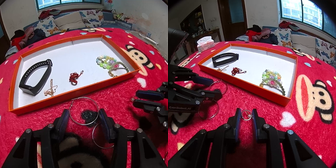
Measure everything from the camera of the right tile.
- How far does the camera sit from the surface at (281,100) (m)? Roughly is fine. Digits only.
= 0.14
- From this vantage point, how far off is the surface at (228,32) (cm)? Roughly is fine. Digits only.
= 213
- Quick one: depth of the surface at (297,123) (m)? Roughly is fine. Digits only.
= 0.12
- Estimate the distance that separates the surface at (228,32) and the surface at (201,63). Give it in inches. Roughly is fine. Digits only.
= 101
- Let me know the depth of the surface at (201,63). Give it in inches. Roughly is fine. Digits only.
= 10
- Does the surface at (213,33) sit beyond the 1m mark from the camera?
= yes
